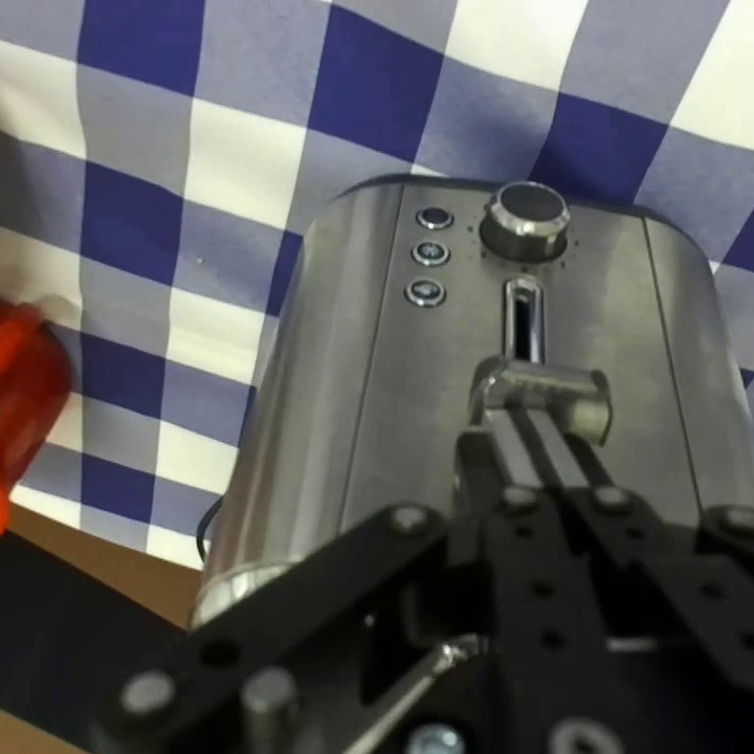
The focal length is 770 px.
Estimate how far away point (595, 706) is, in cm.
7.6
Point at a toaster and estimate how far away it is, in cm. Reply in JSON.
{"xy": [482, 289], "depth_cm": 21.8}
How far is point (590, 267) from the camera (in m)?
0.228
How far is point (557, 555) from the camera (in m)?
0.107
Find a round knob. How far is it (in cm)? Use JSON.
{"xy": [524, 223], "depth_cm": 22.1}
